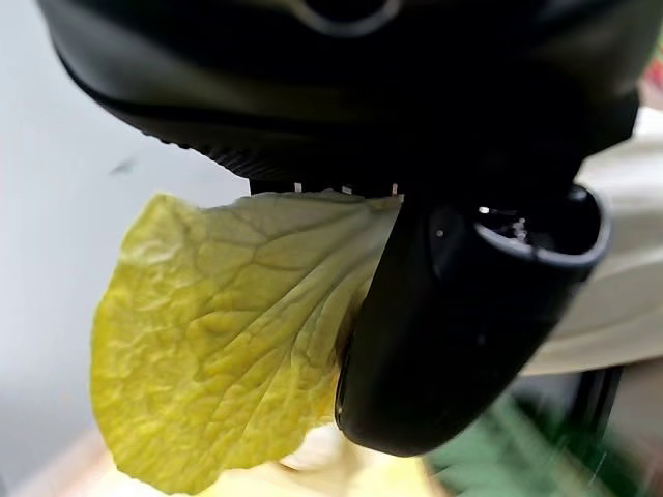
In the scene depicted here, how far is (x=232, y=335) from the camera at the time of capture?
0.100m

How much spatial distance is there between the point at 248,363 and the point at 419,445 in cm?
5.7

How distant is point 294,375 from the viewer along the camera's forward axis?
4.11 inches

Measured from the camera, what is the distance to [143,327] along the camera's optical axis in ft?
0.316

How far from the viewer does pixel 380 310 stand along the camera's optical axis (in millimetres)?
75

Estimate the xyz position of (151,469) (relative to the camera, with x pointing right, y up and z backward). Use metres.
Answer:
(-0.064, -0.068, -0.101)

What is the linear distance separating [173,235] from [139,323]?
0.095 ft

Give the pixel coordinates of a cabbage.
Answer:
[223,330]

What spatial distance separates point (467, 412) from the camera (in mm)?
75

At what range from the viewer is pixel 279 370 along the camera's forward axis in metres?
0.104

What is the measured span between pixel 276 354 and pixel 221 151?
2.60 inches

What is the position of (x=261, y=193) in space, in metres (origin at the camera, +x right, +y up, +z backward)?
(-0.028, 0.022, -0.102)

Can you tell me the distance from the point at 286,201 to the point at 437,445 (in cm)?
8.4

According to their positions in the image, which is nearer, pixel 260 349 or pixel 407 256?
pixel 407 256

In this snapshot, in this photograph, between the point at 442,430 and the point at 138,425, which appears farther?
the point at 138,425

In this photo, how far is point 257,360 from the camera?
4.02 inches

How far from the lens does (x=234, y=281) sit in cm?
9.8
